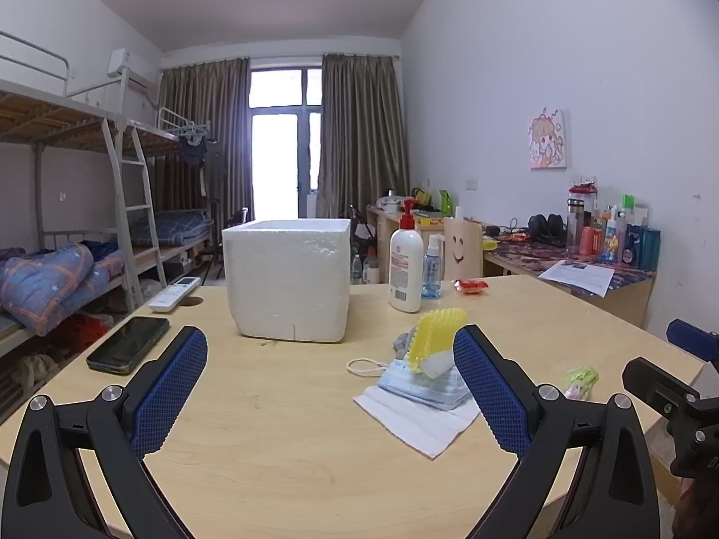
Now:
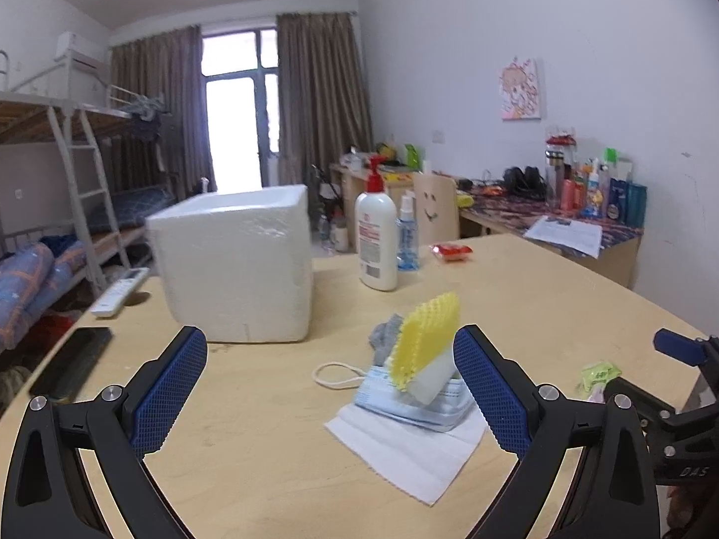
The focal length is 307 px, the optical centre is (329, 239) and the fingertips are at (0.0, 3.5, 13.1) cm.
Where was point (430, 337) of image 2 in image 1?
[439, 331]
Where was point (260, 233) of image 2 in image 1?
[315, 251]
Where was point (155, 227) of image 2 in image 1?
[228, 237]
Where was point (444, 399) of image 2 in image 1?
[448, 382]
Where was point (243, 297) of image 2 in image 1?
[295, 302]
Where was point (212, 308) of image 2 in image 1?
[267, 309]
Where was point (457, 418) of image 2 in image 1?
[457, 400]
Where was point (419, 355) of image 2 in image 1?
[430, 344]
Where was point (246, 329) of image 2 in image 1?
[293, 329]
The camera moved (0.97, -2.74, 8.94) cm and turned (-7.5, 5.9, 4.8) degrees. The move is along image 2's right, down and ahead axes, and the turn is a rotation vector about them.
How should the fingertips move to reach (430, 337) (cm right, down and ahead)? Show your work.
In image 1: (439, 331)
Lens distortion: small
Corrected for the turn = (439, 331) rotated by (7.5, -5.9, -4.8) degrees = (407, 279)
Disparity in y = 279 − 337 = -58 px
Pixels from centre = 279 − 239 = 40 px
Depth = (focal length × move down − pixels from centre × move ahead) ÷ disparity = (307 × (-2.74) − 40 × 8.94) ÷ (-58) = (-841.18 − 357.6) ÷ (-58) = -1198.78 ÷ (-58) = 20.7 cm
Right of the camera ≈ 7.4 cm
Down from the camera ≈ 7.1 cm
From the fingertips = (right, down, depth) − fingertips = (7.4, 7.1, 20.7) − (0.0, 3.5, 13.1) = (7.4, 3.6, 7.6) cm
Between the fingers? no
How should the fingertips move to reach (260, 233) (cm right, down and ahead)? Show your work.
In image 1: (315, 251)
Lens distortion: too large to triangulate
Estimated depth ≈ 30.0 cm
Right of the camera ≈ -6.9 cm
Down from the camera ≈ -0.7 cm
From the fingertips = (right, down, depth) − fingertips = (-6.9, -0.7, 30.0) − (0.0, 3.5, 13.1) = (-6.9, -4.2, 16.9) cm
Between the fingers? no
